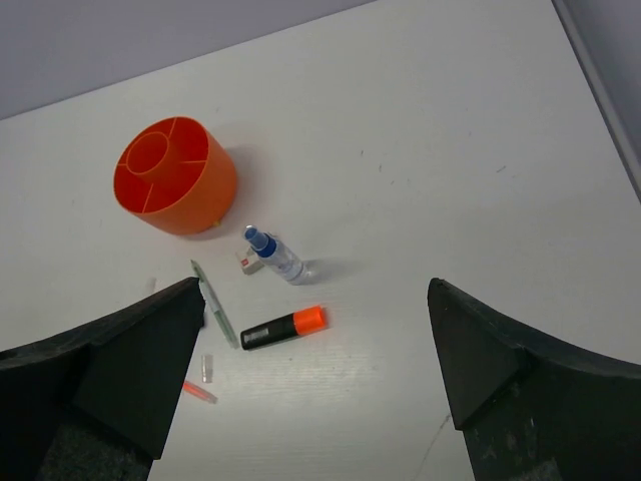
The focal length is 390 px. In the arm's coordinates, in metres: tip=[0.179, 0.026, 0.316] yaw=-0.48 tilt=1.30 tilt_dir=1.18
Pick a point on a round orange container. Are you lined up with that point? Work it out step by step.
Round orange container: pixel (175, 175)
Spot straight below the gripper: (414, 367)
Error right in the image: about -0.270 m
Error up in the image: about 0.230 m
Image right, in the arm's axes = (cos(yaw), sin(yaw)) = (cos(-0.48), sin(-0.48)) = (0.887, -0.462)
Image up, in the arm's axes = (-sin(yaw), cos(yaw)) = (0.462, 0.887)
Move = error right * image right + error up * image up = -0.270 * (0.887, -0.462) + 0.230 * (0.462, 0.887) = (-0.133, 0.329) m
Goal = tip + move = (0.179, 0.026) + (-0.133, 0.329) = (0.046, 0.355) m
Distance to move = sqrt((-0.133)^2 + 0.329^2) = 0.355 m
Lined up (within 0.02 m)? 0.355 >= 0.02, so no
